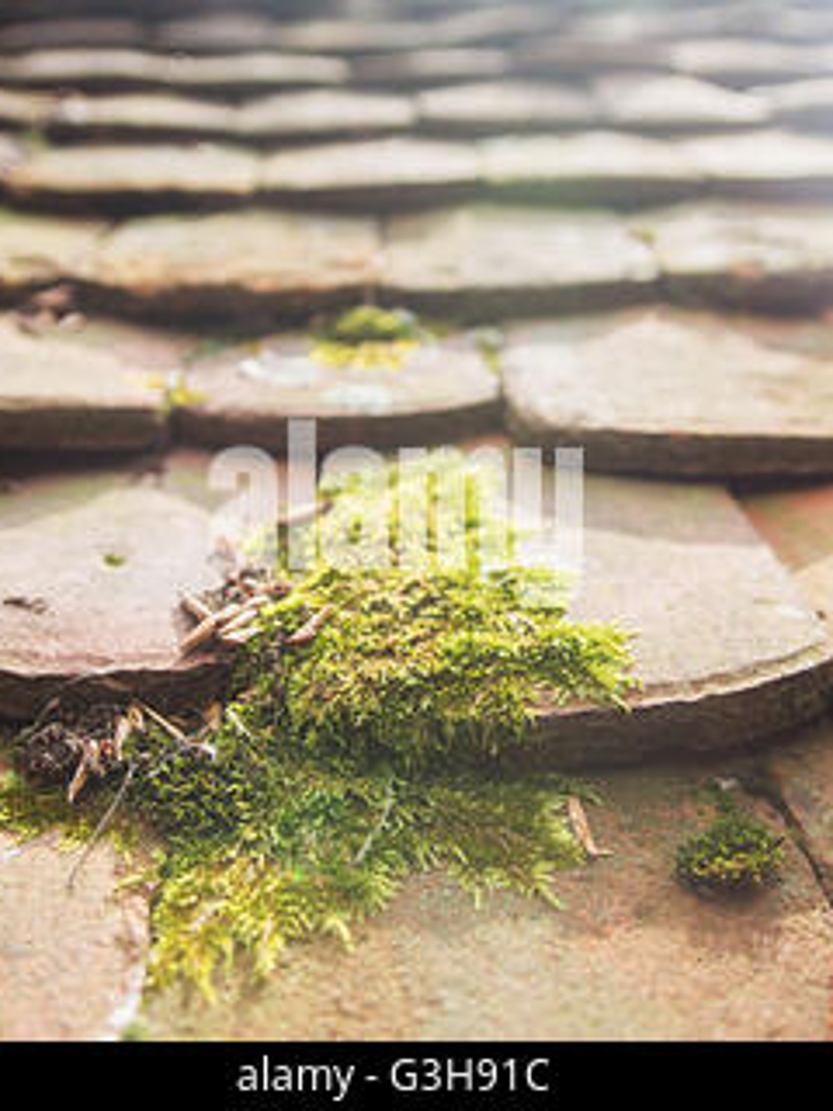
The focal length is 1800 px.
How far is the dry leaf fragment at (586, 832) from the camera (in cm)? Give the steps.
Edge pixels: (568, 796), (603, 857)
Real size ≈ 3.0 cm
Size in the image = √((603 - 568)² + (857 - 796)²) = 70 px
Distance from the camera = focal length · real size / size in the image = 1800 · 3.0 / 70 = 77.1 cm
